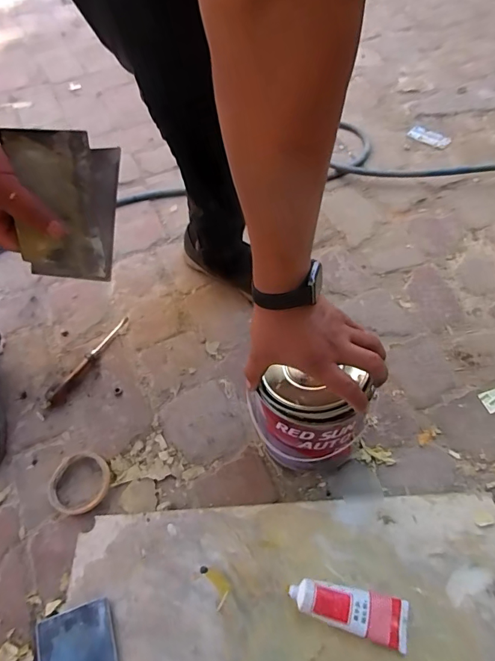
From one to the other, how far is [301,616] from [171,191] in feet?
2.896

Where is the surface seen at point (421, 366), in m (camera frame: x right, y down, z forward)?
(0.299, 0.063, 0.726)

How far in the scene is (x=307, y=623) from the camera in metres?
0.508

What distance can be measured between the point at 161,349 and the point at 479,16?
1452 millimetres

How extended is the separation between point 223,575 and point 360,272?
581 millimetres

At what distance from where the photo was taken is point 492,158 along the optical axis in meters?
1.029

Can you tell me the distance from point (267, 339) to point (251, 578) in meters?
0.316

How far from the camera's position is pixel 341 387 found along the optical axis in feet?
1.503

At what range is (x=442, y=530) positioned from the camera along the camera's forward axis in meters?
0.554

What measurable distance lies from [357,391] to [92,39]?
1.684 m

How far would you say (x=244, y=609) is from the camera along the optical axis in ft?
1.703

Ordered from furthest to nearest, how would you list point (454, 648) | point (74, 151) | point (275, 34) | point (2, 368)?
1. point (2, 368)
2. point (454, 648)
3. point (74, 151)
4. point (275, 34)

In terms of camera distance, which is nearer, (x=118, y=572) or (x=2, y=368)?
(x=118, y=572)

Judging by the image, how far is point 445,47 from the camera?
125.7 centimetres

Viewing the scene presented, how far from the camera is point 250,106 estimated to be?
11.68 inches

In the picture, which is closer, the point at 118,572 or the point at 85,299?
the point at 118,572

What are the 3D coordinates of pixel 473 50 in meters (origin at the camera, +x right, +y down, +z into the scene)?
(0.677, -0.837, 1.282)

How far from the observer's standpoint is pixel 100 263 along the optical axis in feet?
1.407

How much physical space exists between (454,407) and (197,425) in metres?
0.411

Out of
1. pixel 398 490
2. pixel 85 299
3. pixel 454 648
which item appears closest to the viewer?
pixel 454 648

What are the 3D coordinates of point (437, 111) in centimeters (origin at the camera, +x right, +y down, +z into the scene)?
(51.5, -59.3, 115.8)

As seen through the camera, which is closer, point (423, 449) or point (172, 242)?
point (423, 449)

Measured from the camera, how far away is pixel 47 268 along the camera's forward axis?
408 millimetres
